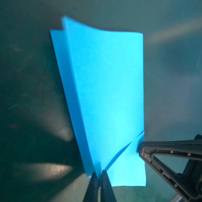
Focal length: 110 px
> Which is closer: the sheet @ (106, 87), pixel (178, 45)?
The sheet @ (106, 87), I think.
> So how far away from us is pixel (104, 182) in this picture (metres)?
Somewhere near 0.074 m.
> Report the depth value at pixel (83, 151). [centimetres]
Around 9.2 cm.
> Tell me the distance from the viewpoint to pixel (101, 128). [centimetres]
About 9.9 cm.
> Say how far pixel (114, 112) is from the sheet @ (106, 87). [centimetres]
approx 2.5 cm
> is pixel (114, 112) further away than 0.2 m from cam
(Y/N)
N
